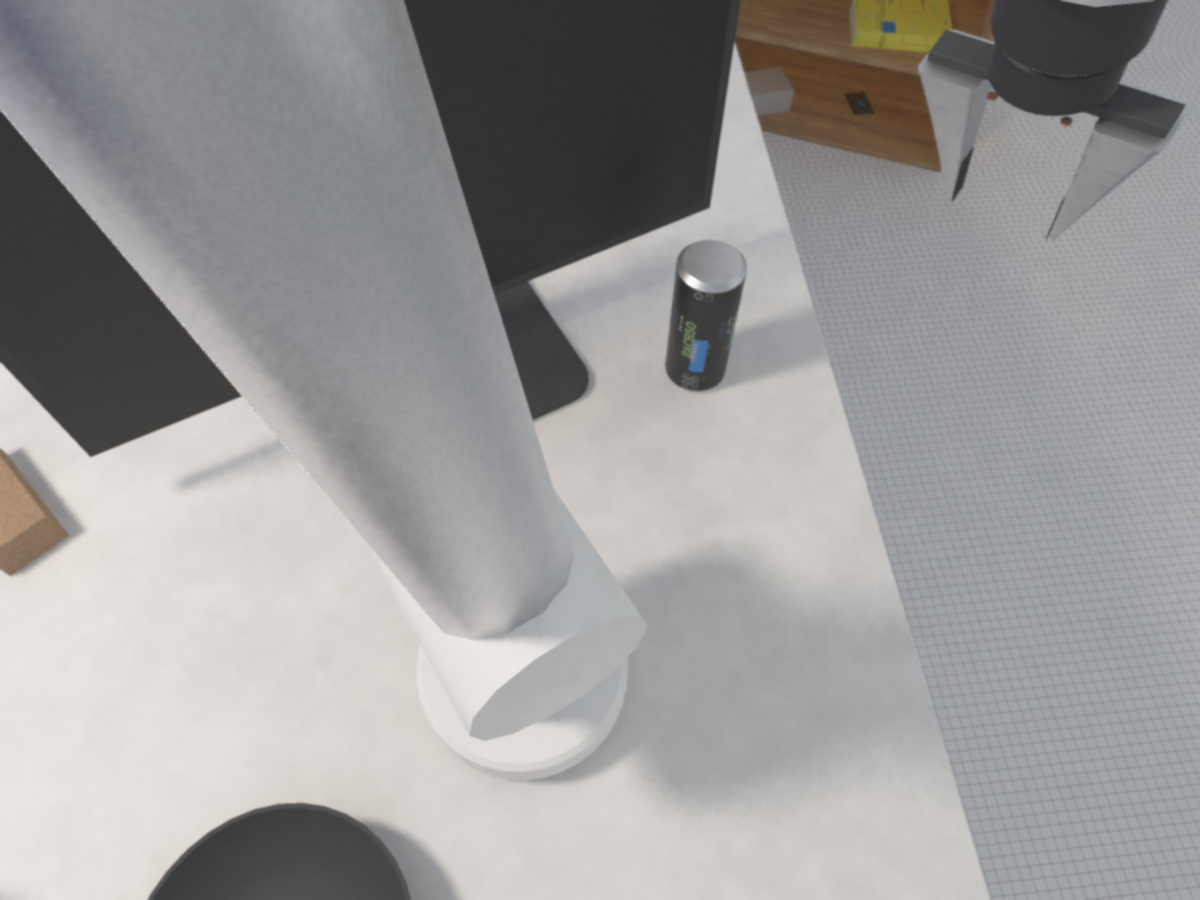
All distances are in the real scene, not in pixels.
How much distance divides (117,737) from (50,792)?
49mm

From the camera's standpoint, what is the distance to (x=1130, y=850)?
50.35 inches

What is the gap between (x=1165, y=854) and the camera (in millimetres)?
1276

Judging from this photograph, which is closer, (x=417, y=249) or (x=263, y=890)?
(x=417, y=249)

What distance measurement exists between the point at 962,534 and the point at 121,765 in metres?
1.36

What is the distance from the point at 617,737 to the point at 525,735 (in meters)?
0.07

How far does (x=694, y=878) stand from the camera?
0.55 m

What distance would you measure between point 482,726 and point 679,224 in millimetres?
566

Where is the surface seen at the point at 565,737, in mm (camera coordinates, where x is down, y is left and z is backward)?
(186, 22, -565)

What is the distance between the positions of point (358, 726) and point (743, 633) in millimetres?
280

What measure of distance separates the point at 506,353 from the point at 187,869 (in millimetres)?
431

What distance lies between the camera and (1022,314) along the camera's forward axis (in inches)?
71.51

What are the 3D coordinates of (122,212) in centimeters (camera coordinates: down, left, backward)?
(-4.7, 9.5, -17.4)

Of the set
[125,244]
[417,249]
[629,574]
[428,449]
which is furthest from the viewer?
[629,574]

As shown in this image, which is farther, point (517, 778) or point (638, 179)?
point (638, 179)

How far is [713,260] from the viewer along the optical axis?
2.138 feet

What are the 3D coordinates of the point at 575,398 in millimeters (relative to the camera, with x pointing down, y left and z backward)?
(-44, 21, -742)

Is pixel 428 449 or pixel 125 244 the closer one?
pixel 125 244

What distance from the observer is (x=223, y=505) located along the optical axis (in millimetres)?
692

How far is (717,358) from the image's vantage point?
713 millimetres

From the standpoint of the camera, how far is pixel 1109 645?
56.78 inches

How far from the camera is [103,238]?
1.659ft

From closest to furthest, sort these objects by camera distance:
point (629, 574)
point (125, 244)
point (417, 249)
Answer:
point (125, 244)
point (417, 249)
point (629, 574)
